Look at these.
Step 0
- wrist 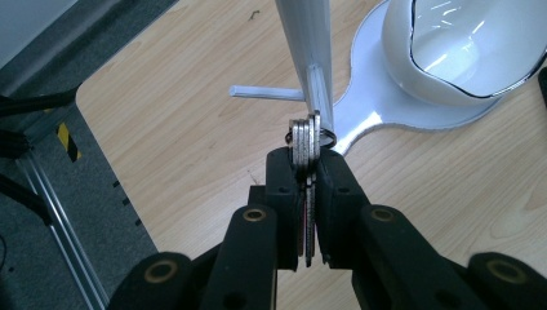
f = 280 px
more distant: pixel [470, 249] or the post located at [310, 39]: pixel [470, 249]
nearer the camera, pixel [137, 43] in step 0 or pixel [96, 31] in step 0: pixel [137, 43] in step 0
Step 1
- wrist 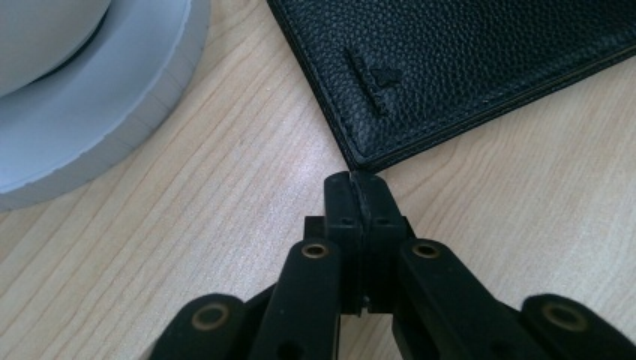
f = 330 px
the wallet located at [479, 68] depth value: 121 mm
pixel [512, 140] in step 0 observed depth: 284 mm
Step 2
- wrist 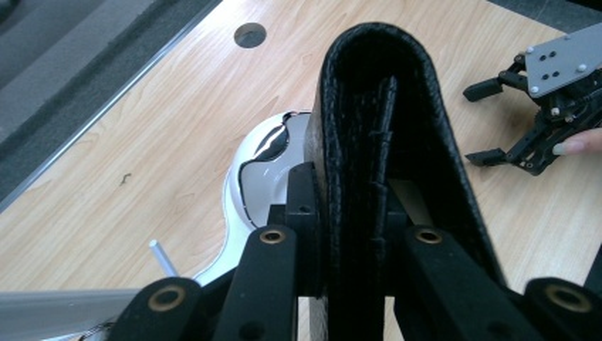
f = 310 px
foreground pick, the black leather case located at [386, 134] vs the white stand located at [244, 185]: the black leather case
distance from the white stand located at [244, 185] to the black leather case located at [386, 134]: 203 mm
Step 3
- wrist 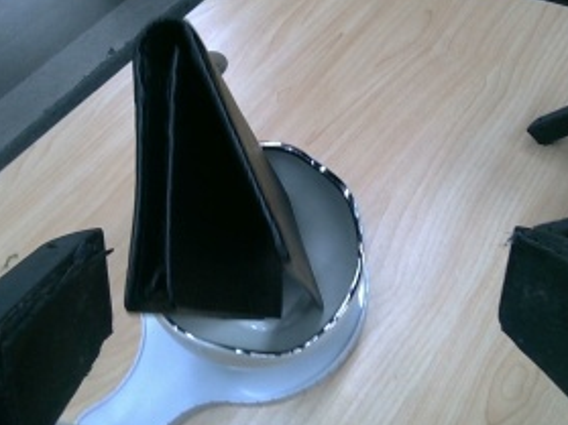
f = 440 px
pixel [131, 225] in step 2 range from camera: 372 mm
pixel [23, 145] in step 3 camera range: 1219 mm
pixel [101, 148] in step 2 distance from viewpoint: 410 mm
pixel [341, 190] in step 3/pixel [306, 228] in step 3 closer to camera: pixel [341, 190] in step 3
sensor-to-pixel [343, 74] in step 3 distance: 437 mm
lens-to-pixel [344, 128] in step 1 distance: 118 mm
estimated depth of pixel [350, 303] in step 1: 79 mm
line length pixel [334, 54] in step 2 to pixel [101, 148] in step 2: 427 mm
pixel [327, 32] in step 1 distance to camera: 127 mm
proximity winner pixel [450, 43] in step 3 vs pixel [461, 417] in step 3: pixel [461, 417] in step 3
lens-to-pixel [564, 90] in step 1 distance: 124 mm
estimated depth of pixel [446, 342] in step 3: 298 mm
